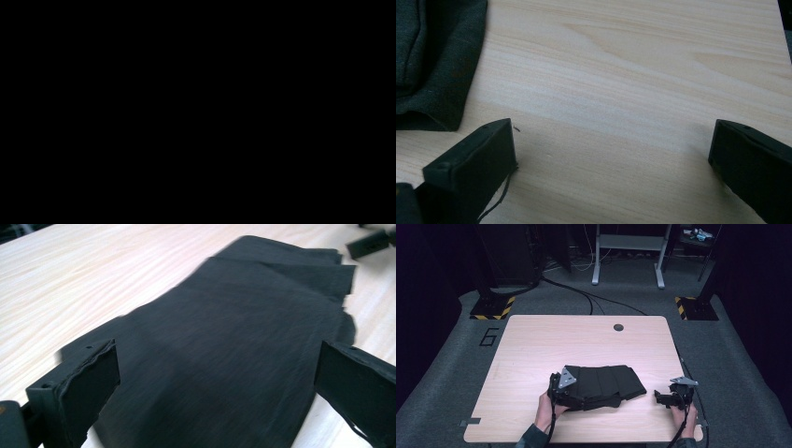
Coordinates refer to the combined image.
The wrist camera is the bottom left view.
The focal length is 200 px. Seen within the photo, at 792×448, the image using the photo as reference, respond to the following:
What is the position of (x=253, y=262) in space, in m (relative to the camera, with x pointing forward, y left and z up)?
(0.287, -0.079, 0.104)

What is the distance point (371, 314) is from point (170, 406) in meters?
0.237

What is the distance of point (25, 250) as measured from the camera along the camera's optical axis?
331mm

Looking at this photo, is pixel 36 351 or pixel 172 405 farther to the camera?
pixel 36 351

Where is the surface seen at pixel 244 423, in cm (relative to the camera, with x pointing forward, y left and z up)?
(16.2, -3.7, -7.0)

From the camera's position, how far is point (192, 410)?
0.170 metres

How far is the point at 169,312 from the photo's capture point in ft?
0.778

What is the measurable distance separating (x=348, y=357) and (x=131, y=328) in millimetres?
199

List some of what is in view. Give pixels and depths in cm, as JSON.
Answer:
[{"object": "cloth", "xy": [223, 350], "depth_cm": 20.2}]

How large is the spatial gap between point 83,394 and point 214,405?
12.3 centimetres

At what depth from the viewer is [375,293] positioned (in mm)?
242

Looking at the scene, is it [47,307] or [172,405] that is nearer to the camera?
[172,405]

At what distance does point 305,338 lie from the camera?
208 mm

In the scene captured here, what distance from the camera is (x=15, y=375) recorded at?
0.651ft

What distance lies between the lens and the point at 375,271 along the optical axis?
0.870ft

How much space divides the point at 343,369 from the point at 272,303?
0.174m

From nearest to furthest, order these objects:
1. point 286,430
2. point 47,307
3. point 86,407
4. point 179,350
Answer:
point 86,407 < point 286,430 < point 179,350 < point 47,307

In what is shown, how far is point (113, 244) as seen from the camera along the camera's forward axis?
330 millimetres
